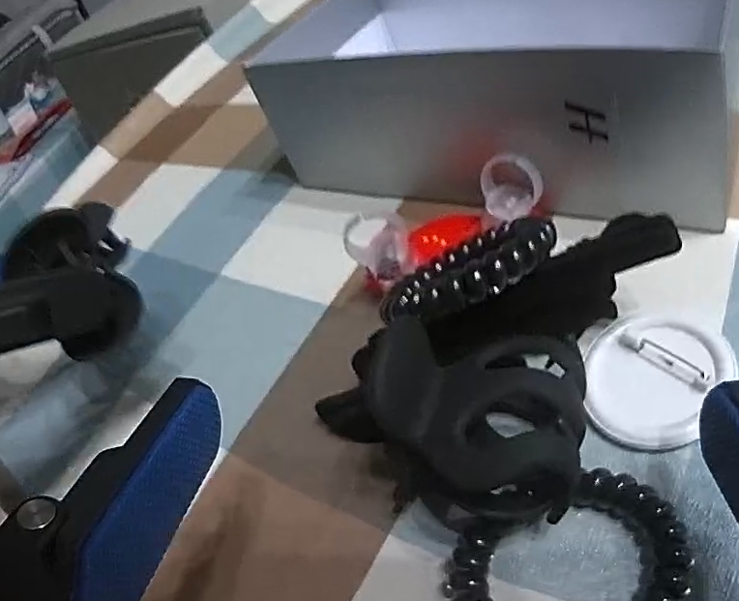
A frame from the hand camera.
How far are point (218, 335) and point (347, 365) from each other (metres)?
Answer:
Taking depth into account, point (218, 335) and point (347, 365) are 0.06 metres apart.
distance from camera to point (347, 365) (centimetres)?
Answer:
In camera coordinates, point (347, 365) has a depth of 19 centimetres.
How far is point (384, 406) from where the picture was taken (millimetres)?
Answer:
Point (384, 406) is at a depth of 121 millimetres.
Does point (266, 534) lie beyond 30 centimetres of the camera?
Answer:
No.
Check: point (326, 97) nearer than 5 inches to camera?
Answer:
No.
